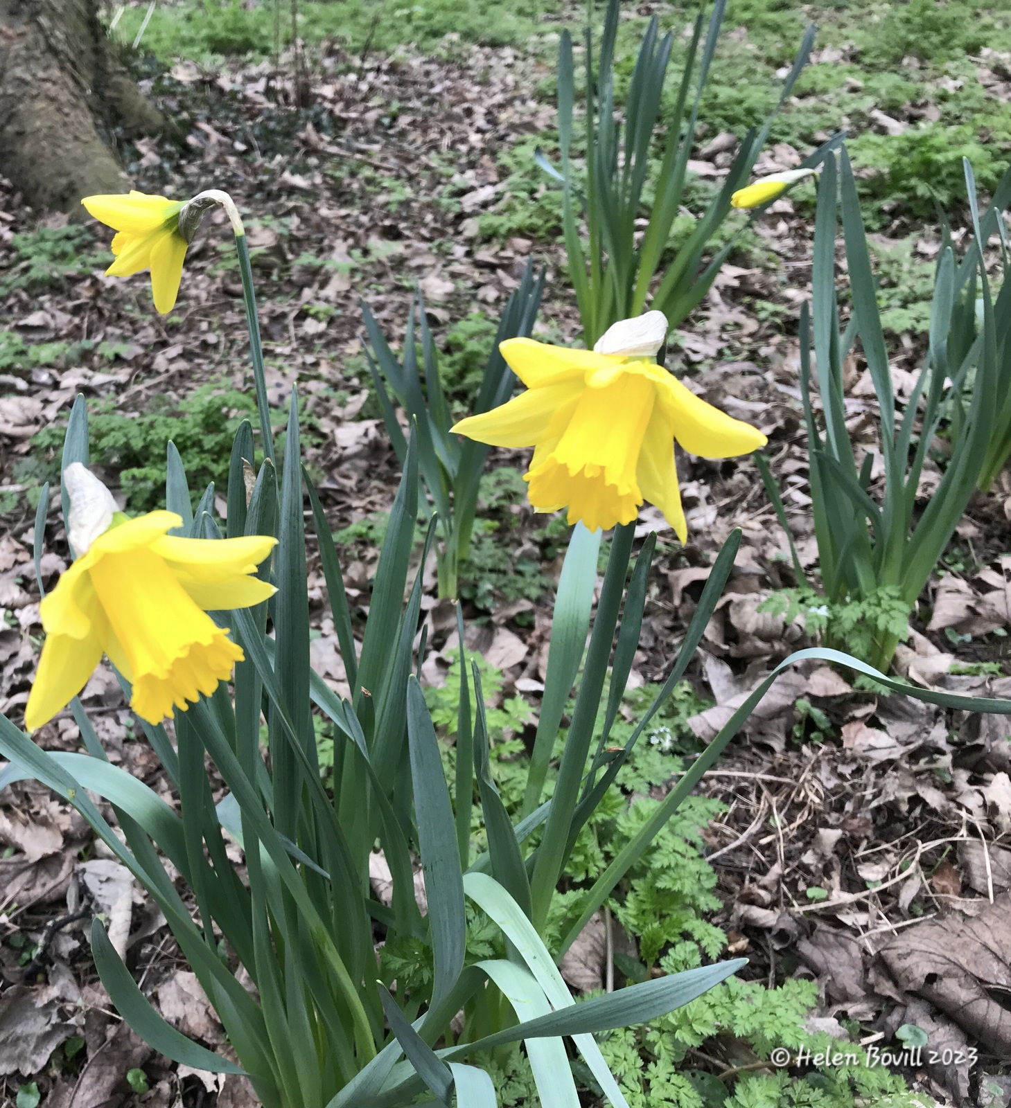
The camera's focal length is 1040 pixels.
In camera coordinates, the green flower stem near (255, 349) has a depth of 37 centimeters.
